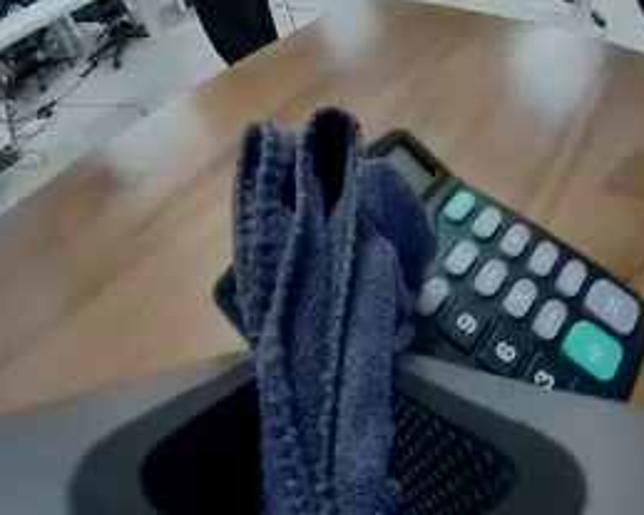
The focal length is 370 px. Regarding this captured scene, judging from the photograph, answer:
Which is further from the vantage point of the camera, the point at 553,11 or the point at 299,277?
the point at 553,11

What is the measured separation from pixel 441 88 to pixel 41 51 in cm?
318.6

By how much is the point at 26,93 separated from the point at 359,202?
3.12 metres

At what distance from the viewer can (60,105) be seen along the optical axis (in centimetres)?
186.5

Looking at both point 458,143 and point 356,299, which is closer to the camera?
point 356,299

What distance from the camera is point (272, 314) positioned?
0.289ft

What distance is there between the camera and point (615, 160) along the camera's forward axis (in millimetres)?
195

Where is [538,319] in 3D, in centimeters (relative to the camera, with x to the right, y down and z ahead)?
(7.8, 2.5, 12.9)

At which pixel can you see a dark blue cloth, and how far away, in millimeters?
(322,364), 89 millimeters

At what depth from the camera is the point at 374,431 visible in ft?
0.28

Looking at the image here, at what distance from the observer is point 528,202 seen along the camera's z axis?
0.19 metres

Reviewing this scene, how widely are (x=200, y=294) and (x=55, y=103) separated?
8.183 ft

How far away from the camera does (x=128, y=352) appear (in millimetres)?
187

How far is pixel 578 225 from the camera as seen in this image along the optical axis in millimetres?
179

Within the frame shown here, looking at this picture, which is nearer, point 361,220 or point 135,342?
point 361,220

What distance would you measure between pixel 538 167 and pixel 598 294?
10.8 centimetres

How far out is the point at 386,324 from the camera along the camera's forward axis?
0.314 ft

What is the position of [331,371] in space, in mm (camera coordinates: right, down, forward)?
(2, 27, 88)
